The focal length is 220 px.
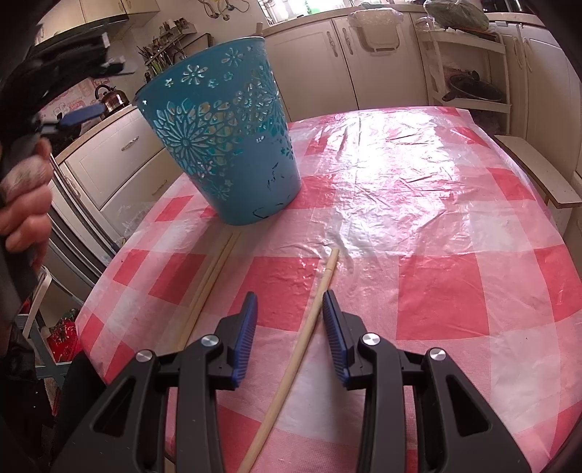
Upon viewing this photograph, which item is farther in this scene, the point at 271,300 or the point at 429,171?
the point at 429,171

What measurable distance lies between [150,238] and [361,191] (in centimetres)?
27.8

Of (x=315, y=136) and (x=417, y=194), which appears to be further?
(x=315, y=136)

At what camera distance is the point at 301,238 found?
0.178 metres

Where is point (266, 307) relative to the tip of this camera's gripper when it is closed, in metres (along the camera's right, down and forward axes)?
(-0.017, 0.005, 0.013)

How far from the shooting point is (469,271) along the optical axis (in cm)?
10.4

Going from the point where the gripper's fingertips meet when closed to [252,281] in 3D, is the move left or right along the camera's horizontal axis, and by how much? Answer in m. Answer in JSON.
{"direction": "left", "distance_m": 0.030}

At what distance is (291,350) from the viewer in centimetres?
11.5

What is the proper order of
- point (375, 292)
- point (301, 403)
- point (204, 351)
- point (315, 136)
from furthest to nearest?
1. point (315, 136)
2. point (375, 292)
3. point (301, 403)
4. point (204, 351)

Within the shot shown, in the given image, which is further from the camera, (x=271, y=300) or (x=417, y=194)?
(x=417, y=194)

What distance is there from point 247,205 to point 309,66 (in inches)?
40.92

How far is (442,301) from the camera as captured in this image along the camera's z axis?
10.2 cm

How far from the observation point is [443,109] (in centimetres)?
27.0

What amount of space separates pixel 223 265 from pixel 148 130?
1.359 meters

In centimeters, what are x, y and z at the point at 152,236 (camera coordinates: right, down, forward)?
(-19.5, -1.0, 27.2)

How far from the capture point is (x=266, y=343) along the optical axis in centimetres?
12.3

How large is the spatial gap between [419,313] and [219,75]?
0.195 m

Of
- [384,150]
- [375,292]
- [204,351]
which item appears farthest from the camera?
[384,150]

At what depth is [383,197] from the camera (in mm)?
179

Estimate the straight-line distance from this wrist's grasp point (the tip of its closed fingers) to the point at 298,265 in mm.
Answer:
37

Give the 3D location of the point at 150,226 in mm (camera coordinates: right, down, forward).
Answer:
(-219, -27, 298)

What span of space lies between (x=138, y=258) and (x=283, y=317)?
0.748ft

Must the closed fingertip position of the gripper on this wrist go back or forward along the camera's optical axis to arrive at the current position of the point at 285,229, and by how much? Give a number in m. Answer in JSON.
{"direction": "forward", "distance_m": 0.063}

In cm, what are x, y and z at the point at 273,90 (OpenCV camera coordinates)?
(-1.5, -13.1, 15.7)

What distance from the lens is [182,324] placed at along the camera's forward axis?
0.152m

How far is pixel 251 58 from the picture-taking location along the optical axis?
0.401ft

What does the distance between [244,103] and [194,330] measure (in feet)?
0.564
